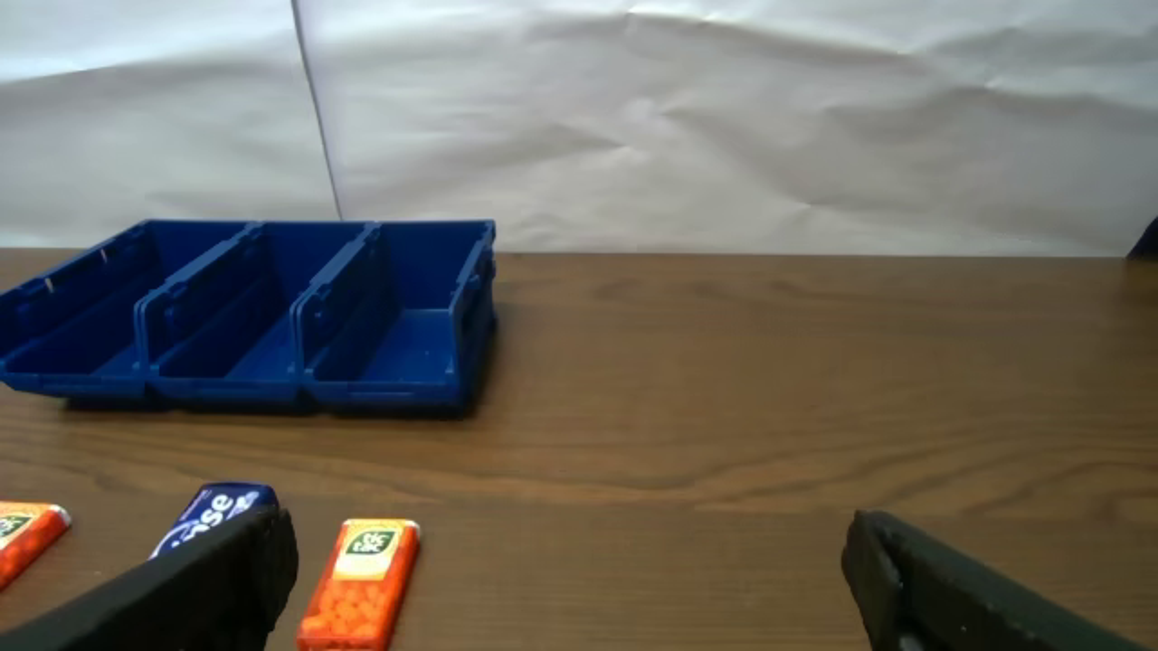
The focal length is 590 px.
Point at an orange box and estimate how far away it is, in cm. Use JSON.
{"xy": [351, 613], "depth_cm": 24.9}
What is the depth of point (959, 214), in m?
0.569
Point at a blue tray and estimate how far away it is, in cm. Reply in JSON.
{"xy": [203, 313], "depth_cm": 40.3}
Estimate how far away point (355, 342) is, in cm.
41.5
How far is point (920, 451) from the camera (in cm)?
35.3
